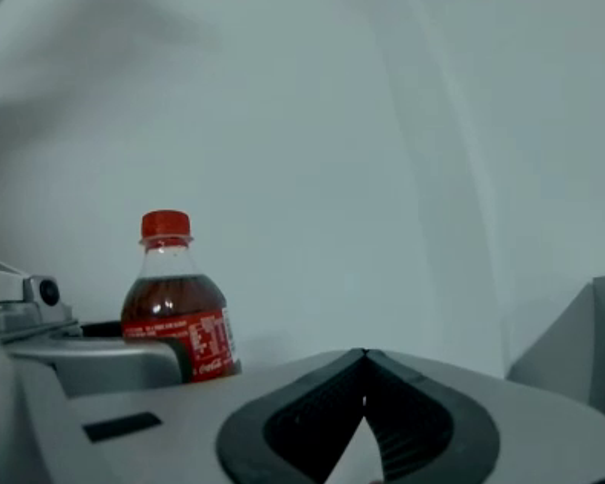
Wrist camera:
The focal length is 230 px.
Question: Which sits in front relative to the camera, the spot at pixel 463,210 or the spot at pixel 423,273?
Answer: spot at pixel 463,210

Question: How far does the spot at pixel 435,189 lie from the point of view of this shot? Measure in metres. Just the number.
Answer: 0.429

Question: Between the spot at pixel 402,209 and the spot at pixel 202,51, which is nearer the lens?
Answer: spot at pixel 202,51

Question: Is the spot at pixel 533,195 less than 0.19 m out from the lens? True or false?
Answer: false

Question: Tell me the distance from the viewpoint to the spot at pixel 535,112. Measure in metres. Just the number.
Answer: 0.256

